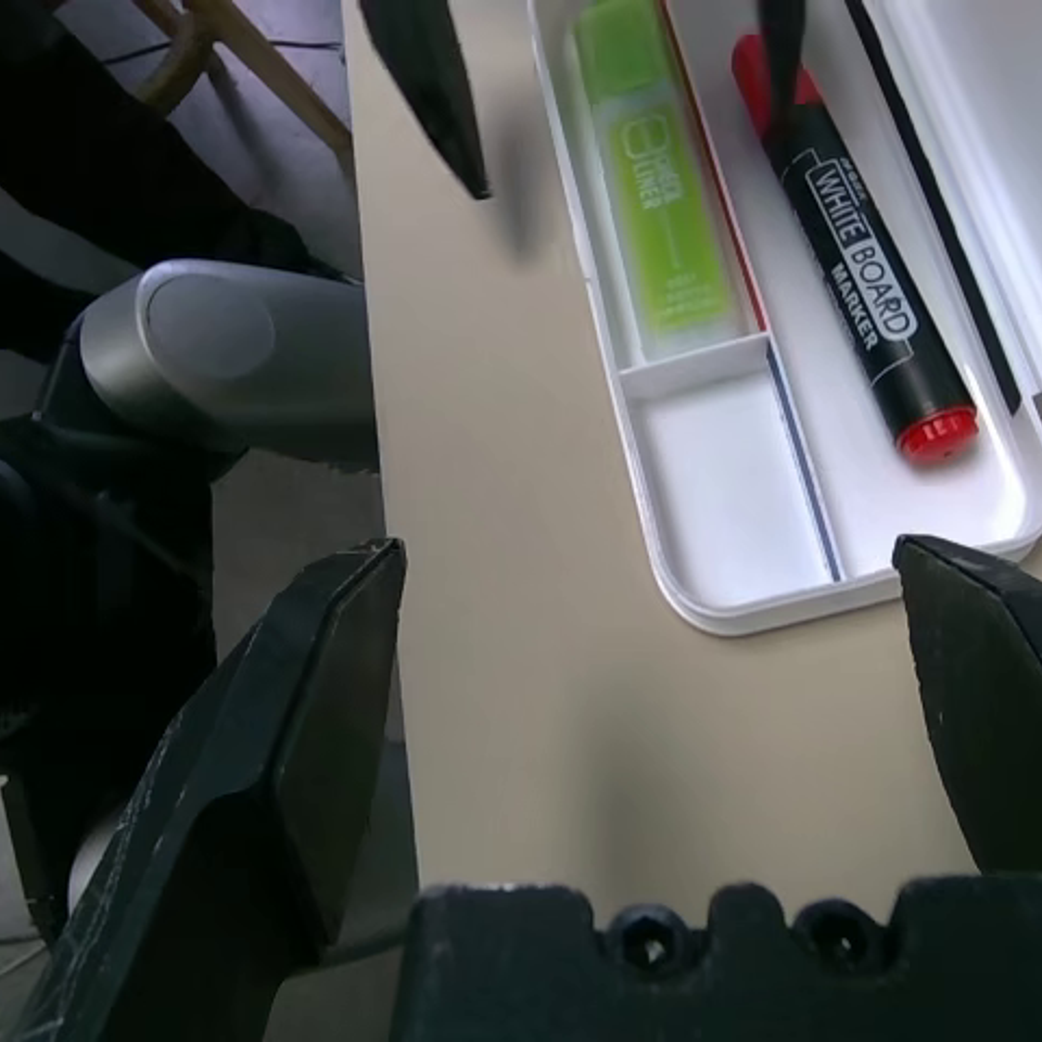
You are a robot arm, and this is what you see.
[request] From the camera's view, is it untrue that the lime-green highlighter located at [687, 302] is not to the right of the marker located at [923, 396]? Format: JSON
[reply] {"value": "no"}
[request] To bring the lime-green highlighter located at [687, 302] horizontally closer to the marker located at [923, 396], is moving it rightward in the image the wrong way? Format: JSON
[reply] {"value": "no"}
